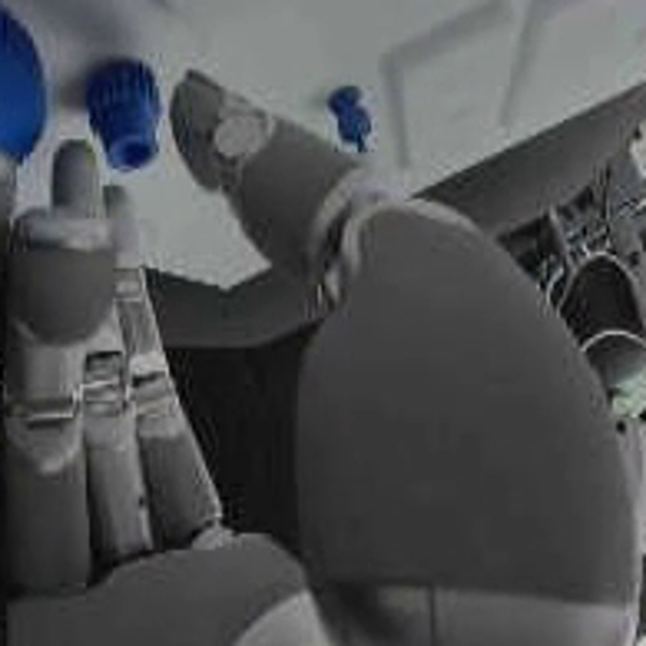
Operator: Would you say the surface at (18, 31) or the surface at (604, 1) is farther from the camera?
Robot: the surface at (604, 1)
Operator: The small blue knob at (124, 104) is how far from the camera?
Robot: 10.5 centimetres
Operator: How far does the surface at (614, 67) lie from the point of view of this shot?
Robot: 23.8 centimetres
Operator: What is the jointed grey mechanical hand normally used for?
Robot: It is used for gripping and handling objects.
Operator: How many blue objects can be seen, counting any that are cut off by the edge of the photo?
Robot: Three blue objects.
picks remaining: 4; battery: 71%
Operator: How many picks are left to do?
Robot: There are 4 picks left to do.
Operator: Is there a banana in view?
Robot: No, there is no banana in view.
